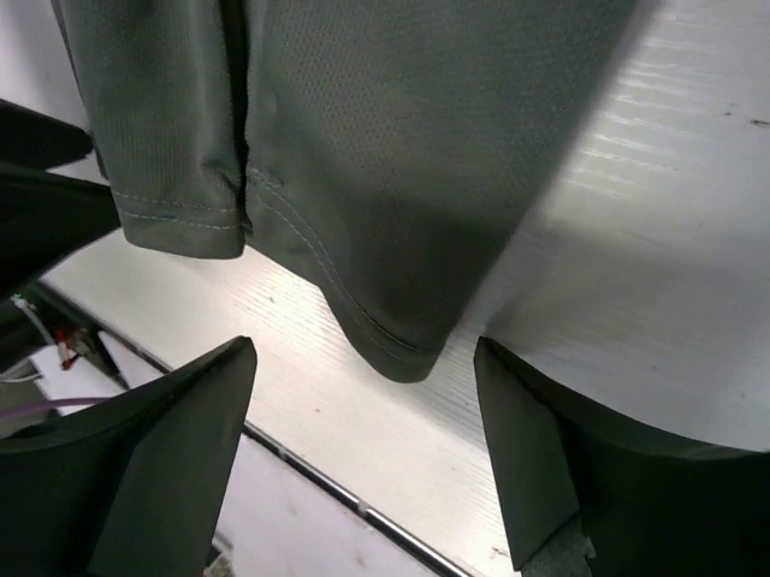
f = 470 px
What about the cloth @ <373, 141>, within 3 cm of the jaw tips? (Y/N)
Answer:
N
